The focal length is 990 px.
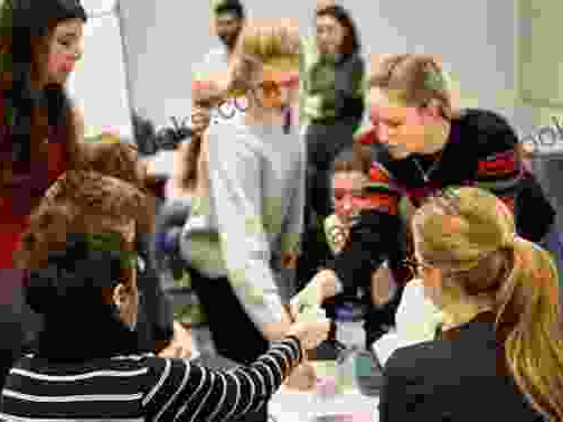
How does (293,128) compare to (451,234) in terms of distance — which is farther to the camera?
(293,128)

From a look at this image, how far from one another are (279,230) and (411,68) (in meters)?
0.64

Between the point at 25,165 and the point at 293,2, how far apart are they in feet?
15.1

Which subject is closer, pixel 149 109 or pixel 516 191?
pixel 516 191

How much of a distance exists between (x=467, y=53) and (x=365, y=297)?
4.20 metres

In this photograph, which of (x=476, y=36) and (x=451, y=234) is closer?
(x=451, y=234)

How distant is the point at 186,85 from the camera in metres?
6.50

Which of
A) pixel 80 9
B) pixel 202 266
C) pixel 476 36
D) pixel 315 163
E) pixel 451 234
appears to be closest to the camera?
pixel 451 234

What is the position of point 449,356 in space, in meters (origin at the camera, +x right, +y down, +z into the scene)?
(0.26, 0.22, 1.52)

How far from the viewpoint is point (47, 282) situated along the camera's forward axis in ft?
4.91

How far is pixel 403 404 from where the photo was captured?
154cm

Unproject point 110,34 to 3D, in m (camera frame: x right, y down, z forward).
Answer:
(-0.90, -0.93, 5.24)

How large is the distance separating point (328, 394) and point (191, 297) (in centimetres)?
312

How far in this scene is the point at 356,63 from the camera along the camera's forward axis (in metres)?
5.23

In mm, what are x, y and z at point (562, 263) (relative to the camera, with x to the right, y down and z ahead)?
(721, 135, 2549)

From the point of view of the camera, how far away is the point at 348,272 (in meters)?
2.40

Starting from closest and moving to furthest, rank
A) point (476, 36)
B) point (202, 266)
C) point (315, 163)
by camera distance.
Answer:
point (202, 266) → point (315, 163) → point (476, 36)

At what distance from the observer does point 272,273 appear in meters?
2.59

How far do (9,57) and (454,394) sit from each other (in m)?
1.19

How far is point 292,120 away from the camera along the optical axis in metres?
2.65

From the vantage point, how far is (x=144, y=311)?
2.00 meters

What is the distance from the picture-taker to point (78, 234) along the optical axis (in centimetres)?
153

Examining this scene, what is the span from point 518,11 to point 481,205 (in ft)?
16.1
